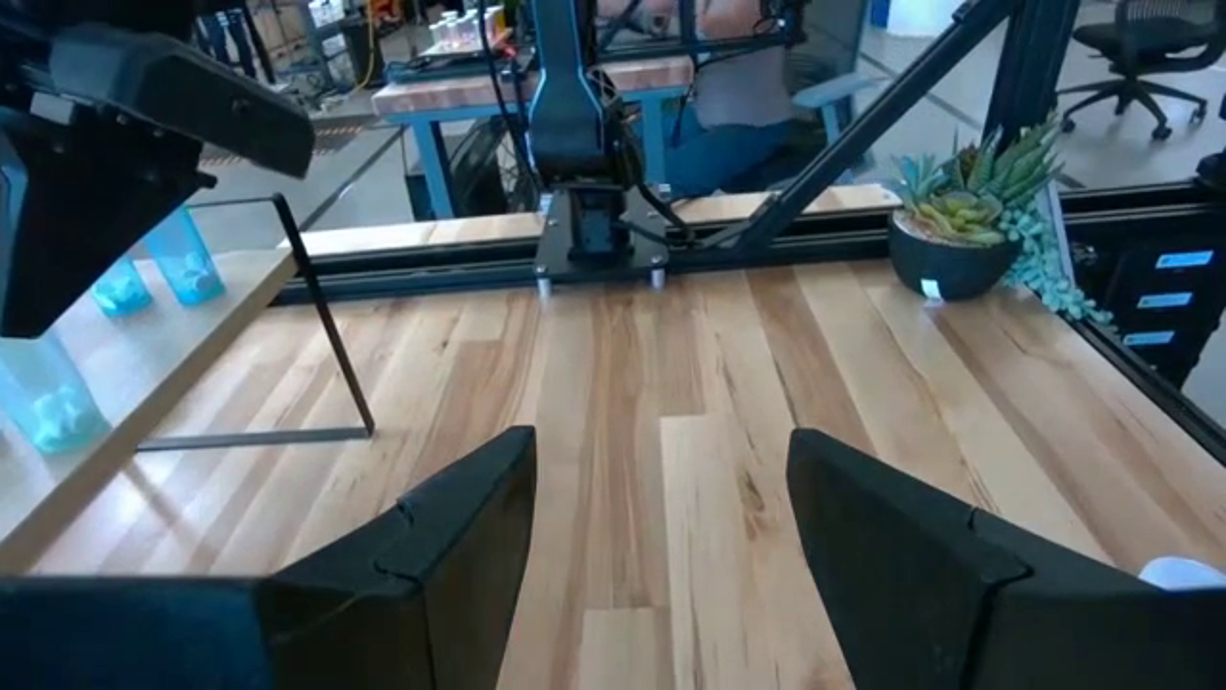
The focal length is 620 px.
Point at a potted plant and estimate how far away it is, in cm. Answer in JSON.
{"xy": [954, 238], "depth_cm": 46.1}
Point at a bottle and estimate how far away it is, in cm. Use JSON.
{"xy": [177, 248], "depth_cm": 30.5}
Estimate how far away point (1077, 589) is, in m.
0.057
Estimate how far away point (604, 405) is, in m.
0.441
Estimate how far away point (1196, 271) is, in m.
0.560
